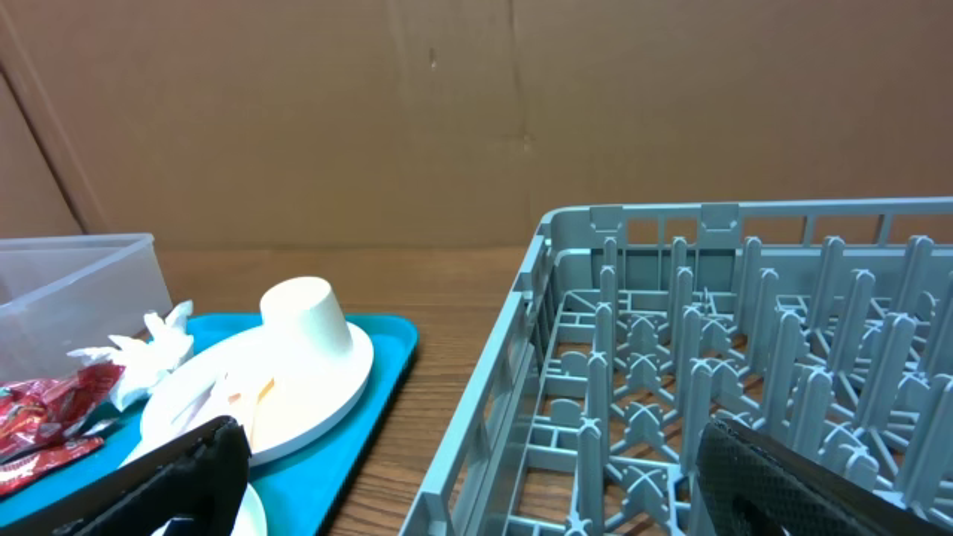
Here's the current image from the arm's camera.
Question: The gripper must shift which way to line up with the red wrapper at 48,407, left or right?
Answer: Left.

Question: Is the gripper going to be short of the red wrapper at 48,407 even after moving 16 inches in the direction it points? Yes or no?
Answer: No.

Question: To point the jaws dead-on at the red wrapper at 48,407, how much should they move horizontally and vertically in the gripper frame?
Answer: 13.2 inches to the left, 7.3 inches down.

